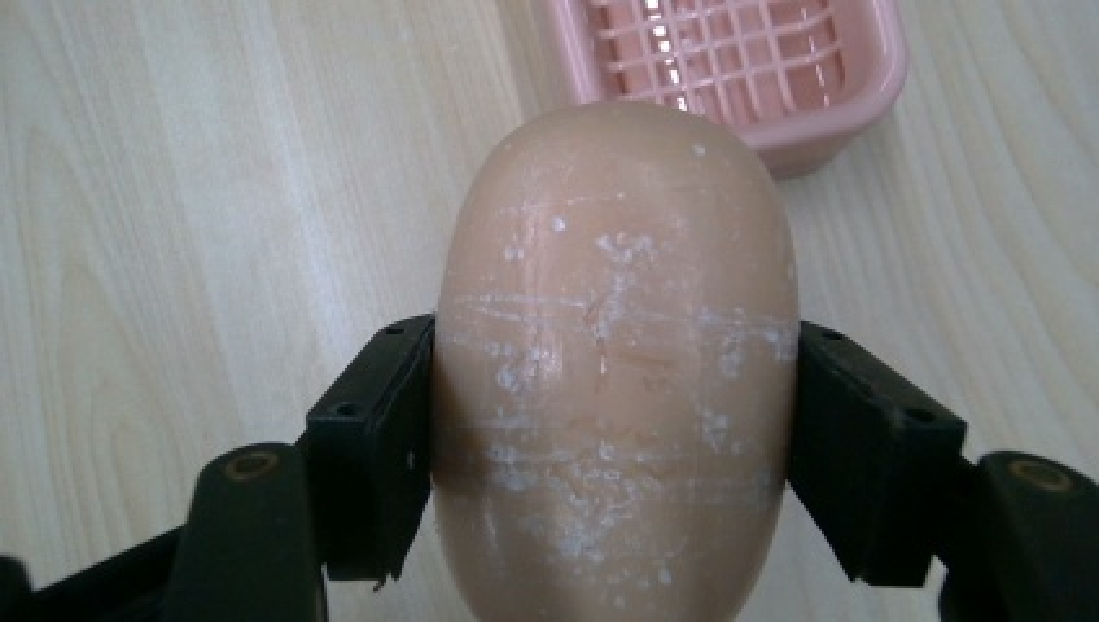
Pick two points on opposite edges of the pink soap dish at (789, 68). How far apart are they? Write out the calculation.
Real size ≈ 8.0 cm
Edges: (571, 88), (898, 88)
Size in pixels = 898 − 571 = 327 px
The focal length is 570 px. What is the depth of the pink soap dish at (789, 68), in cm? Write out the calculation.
Depth = focal length × real size / size in pixels = 570 × 8.0 / 327 = 13.9 cm
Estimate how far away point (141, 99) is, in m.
0.17
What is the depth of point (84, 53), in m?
0.17
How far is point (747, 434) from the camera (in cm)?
7.5
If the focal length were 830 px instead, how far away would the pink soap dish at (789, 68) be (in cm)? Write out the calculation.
Depth = focal length × real size / size in pixels = 830 × 8.0 / 327 = 20.3 cm
